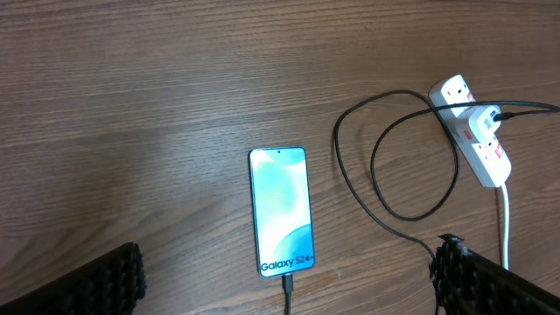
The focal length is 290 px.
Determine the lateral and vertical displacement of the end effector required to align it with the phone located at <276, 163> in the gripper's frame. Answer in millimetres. 5 millimetres to the left; 91 millimetres down
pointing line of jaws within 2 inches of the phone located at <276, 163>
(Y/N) N
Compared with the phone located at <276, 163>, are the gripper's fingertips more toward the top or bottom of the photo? bottom
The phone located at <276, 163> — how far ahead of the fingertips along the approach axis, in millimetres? ~249 millimetres
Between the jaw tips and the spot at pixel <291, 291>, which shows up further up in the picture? the jaw tips
